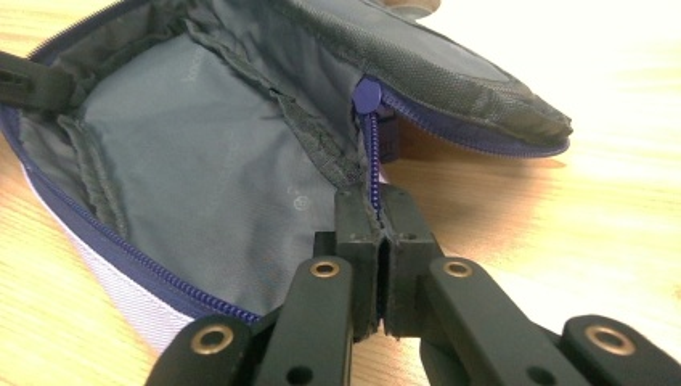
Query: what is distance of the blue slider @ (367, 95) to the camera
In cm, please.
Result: 12.8 cm
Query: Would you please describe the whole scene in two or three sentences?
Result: An open pouch with a grey lining and a dark blue zipper lies on a light wood-grain surface. A black gripper with brass-coloured pivots reaches in from the bottom and pinches the pouch's edge near the zipper. Another black piece is partly visible at the left edge, next to the pouch's rim.
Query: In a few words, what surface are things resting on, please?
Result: A light wooden surface
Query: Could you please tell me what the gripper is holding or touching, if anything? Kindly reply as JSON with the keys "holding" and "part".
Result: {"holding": "open fabric pouch", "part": "edge near the end of the zipper"}
